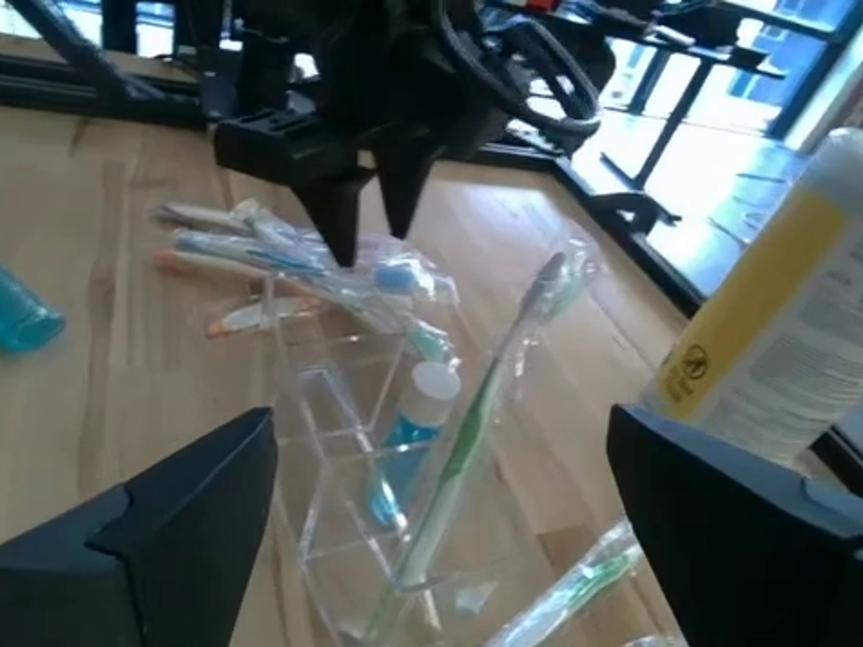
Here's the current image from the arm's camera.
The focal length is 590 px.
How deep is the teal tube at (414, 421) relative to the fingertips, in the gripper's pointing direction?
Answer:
13.3 centimeters
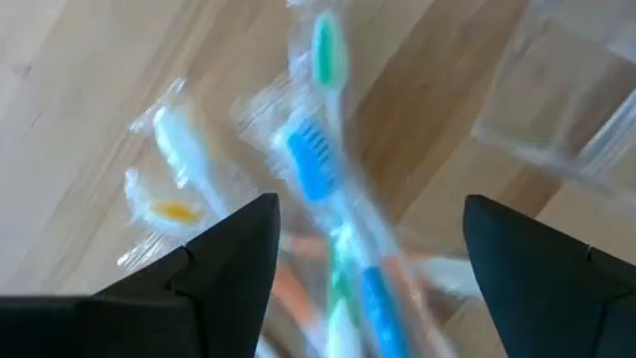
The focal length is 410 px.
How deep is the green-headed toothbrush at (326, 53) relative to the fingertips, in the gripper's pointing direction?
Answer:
7.1 centimeters
